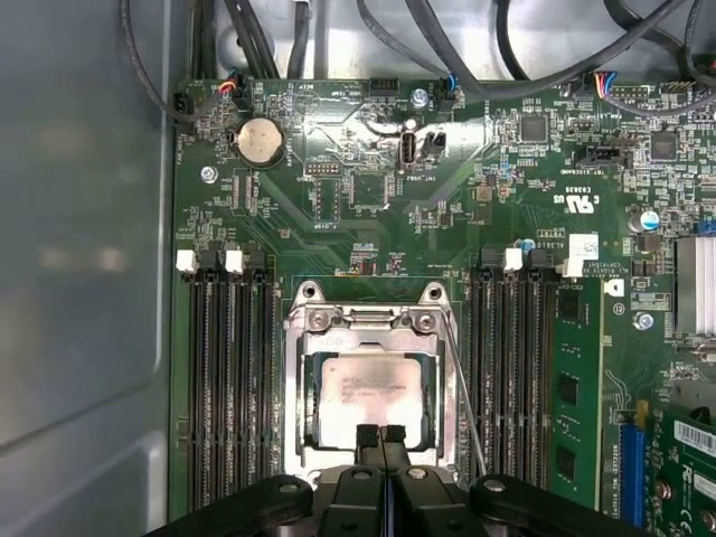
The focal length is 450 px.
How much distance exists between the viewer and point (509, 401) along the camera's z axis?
0.193 metres

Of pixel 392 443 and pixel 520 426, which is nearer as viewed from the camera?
pixel 392 443

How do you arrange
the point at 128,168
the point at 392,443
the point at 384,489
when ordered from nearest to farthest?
the point at 384,489 → the point at 392,443 → the point at 128,168

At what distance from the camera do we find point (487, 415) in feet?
0.638

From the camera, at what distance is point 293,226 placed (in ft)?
0.654

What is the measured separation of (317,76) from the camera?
216 mm

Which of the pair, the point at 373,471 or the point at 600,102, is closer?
the point at 373,471

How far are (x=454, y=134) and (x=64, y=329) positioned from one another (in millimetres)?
168

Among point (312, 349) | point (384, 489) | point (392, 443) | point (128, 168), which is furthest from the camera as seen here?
point (312, 349)

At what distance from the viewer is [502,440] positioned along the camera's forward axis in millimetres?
194

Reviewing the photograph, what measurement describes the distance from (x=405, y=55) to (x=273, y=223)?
0.101m

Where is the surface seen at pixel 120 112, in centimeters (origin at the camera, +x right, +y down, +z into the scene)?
(-8.6, -5.9, 16.2)

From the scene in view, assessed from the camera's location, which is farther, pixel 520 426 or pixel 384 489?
pixel 520 426

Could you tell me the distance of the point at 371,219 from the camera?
199 mm

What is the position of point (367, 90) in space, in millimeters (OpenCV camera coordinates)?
(6, -83, 200)

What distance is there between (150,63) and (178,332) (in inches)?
4.55

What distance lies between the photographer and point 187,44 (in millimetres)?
211

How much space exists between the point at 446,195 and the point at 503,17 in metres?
0.088

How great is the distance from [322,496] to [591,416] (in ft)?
0.367

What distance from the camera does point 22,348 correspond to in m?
0.116

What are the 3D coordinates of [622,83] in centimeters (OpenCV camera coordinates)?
(12.1, -8.6, 19.8)

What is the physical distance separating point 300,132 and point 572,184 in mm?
124

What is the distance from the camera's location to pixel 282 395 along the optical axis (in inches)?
7.79
